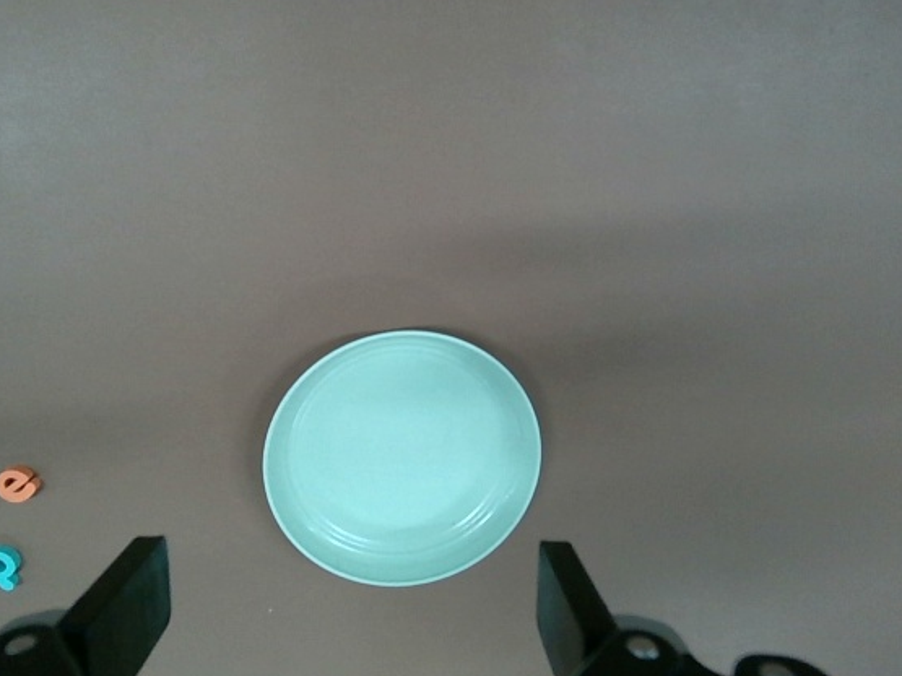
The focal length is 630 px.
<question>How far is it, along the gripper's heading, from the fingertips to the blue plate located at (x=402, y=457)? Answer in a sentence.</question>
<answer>The gripper's remaining advance to be level with the blue plate located at (x=402, y=457) is 0.297 m.</answer>
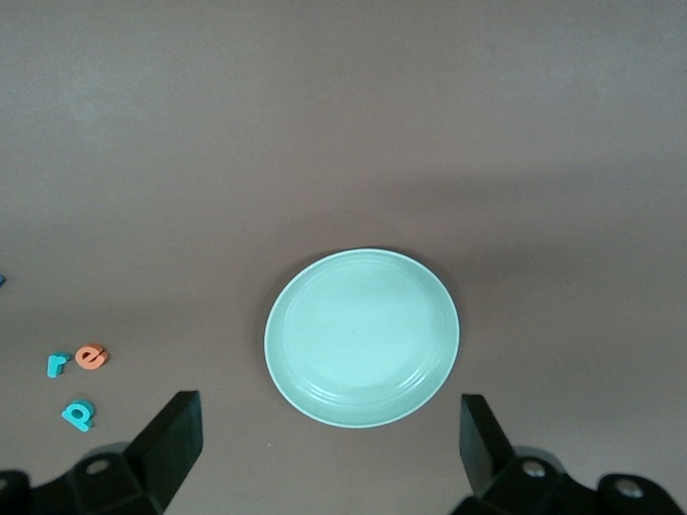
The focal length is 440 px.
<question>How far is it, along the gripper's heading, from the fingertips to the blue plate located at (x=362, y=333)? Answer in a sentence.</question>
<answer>The gripper's remaining advance to be level with the blue plate located at (x=362, y=333) is 0.297 m.</answer>
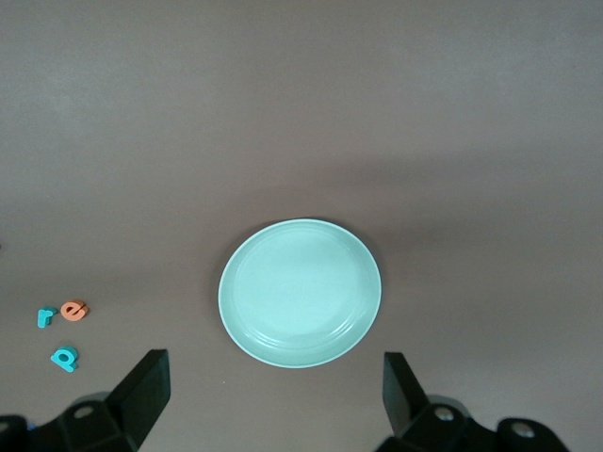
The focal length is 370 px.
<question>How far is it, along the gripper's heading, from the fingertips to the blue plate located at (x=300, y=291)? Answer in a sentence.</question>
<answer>The gripper's remaining advance to be level with the blue plate located at (x=300, y=291) is 0.295 m.</answer>
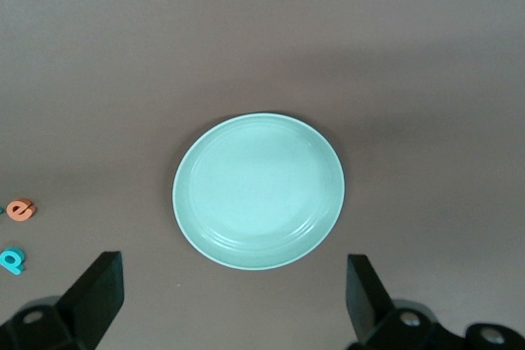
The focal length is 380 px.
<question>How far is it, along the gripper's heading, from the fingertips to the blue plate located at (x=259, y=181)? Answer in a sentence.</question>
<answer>The gripper's remaining advance to be level with the blue plate located at (x=259, y=181) is 0.290 m.</answer>
